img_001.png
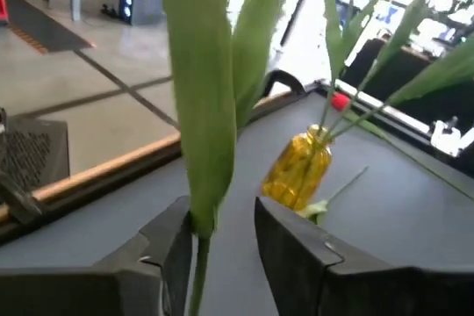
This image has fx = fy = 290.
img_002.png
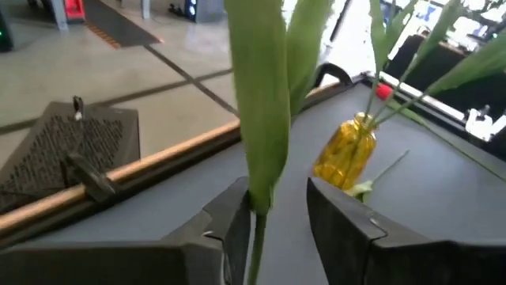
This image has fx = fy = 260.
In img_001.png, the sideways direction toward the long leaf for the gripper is right.
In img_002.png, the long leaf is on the right.
